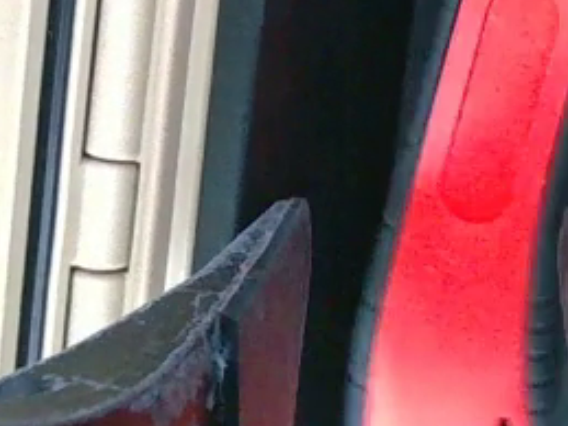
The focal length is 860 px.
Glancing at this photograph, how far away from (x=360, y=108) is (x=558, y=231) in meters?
0.04

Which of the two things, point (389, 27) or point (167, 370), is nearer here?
point (167, 370)

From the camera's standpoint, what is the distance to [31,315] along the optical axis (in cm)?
16.2

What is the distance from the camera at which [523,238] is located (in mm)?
148

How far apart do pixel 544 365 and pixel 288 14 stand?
3.07 inches

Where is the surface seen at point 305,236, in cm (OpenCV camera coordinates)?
(0.4, 0.4, 14.2)

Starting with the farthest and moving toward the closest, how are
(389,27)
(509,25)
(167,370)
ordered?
(389,27), (509,25), (167,370)

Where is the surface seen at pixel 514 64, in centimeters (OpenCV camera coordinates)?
(4.0, -2.6, 14.5)

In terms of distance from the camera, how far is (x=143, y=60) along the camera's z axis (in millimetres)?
153

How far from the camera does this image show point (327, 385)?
179mm

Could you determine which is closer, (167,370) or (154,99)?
(167,370)

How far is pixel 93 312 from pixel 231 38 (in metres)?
0.06

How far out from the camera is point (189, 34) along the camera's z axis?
0.493 ft

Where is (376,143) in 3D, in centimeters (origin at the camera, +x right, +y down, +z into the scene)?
(1.9, -1.4, 17.2)

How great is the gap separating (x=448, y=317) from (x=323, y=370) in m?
0.03

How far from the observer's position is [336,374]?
18.0 centimetres

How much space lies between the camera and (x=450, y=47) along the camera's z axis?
0.493 feet

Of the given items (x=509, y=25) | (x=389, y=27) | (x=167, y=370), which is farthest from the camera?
(x=389, y=27)

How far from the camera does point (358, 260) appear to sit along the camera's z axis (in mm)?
177

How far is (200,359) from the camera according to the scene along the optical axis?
89 millimetres

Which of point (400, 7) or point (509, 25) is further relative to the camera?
point (400, 7)

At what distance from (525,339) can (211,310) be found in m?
0.07
